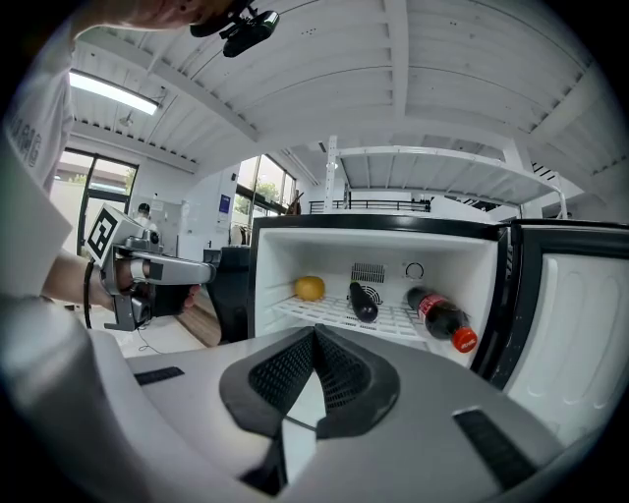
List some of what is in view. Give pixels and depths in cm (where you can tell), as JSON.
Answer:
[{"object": "white wire shelf", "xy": [323, 312]}, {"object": "round yellow fruit", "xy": [309, 288], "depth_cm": 32.9}]

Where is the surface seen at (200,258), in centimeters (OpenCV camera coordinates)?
(-240.3, 14.9, 265.7)

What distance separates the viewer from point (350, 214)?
201mm

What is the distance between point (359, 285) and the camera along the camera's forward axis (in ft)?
1.160

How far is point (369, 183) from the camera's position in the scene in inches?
47.03

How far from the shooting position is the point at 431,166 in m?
0.759

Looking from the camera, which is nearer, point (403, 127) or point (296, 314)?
point (296, 314)

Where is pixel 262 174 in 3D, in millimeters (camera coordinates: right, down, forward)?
(-1783, -2659, 4611)

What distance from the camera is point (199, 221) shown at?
2622 millimetres

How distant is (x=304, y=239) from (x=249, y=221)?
468.4cm

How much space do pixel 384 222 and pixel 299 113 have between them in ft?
6.895

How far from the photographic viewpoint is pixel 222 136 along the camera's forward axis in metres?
1.720

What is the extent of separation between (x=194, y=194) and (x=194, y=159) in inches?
28.48

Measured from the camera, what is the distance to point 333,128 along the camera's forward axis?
1425 mm

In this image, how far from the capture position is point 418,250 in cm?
30.9

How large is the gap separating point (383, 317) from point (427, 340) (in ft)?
0.322

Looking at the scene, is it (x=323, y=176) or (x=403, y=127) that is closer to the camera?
(x=403, y=127)

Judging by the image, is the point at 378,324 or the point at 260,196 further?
the point at 260,196
